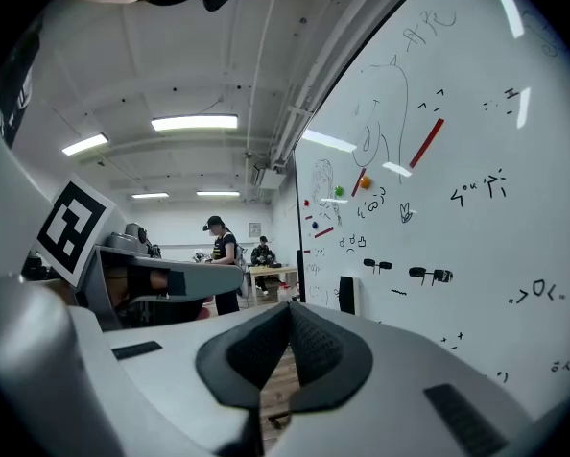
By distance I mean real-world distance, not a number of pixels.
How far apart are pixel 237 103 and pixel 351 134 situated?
2.419m

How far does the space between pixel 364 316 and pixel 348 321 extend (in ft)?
1.088

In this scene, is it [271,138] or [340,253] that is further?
[271,138]

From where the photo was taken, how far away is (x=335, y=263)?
0.440m

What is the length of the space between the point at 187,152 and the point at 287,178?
2493 millimetres

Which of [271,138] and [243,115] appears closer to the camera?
[243,115]

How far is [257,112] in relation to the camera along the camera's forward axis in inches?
81.13

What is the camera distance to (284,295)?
88.25 inches

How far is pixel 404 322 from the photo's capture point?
0.204 metres

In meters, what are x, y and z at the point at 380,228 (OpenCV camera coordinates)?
(0.210, -0.002, 0.284)

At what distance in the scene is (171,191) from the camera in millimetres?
4091

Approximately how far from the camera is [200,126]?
5.336ft

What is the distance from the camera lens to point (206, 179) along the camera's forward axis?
391.7cm

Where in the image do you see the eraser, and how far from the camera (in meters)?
(345, 295), 0.348 meters

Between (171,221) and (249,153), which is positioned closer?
(249,153)

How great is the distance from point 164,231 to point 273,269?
13.979 feet

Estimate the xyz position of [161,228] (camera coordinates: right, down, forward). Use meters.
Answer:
(-4.326, -0.005, 4.228)

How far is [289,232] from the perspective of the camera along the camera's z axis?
12.056 feet
